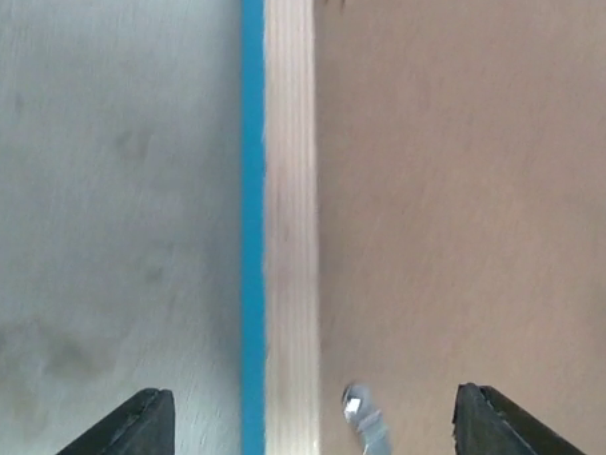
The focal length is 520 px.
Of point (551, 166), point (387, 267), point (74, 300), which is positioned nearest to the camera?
point (74, 300)

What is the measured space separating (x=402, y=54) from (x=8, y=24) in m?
0.107

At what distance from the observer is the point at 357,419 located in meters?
0.144

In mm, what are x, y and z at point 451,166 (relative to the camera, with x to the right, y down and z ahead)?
(46, -19, 162)

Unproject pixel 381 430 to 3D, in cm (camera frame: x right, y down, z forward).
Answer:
(2.2, 5.7, 14.6)

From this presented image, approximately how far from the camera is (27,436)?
12.1 centimetres

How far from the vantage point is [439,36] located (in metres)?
0.165

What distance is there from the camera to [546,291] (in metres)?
0.173

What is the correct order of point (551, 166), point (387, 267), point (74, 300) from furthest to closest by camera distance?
point (551, 166), point (387, 267), point (74, 300)

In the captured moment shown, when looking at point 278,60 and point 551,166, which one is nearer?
point 278,60

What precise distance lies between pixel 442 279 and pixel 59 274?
106 millimetres

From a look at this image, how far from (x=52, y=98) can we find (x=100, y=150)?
0.055ft

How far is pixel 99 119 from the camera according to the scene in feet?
0.439

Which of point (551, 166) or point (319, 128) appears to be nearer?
point (319, 128)

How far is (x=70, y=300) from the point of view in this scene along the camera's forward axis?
128mm

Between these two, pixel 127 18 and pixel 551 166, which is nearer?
pixel 127 18

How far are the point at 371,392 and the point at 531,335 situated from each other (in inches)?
2.41

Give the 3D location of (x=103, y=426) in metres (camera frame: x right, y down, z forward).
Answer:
(-0.030, 0.030, 0.077)

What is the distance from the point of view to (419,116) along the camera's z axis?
0.159 meters

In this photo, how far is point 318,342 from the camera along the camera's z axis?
14.1 cm

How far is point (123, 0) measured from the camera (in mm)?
138

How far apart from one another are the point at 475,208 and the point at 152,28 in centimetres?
10.9

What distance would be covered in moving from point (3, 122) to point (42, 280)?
39mm
